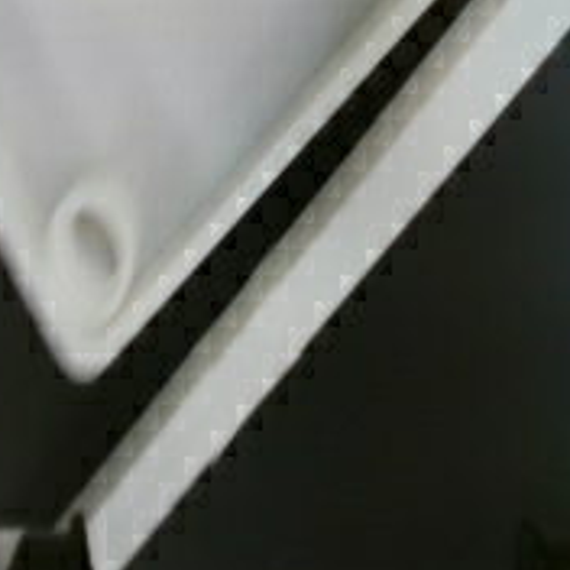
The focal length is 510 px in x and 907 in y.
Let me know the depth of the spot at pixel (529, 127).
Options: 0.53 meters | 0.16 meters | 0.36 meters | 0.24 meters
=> 0.24 meters
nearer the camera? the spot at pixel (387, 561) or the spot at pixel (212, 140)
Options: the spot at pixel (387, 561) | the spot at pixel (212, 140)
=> the spot at pixel (212, 140)
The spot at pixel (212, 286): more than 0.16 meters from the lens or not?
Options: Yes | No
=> Yes
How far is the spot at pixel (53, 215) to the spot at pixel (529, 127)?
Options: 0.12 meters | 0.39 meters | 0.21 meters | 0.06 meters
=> 0.21 meters
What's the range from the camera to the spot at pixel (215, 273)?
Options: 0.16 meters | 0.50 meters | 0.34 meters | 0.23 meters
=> 0.23 meters
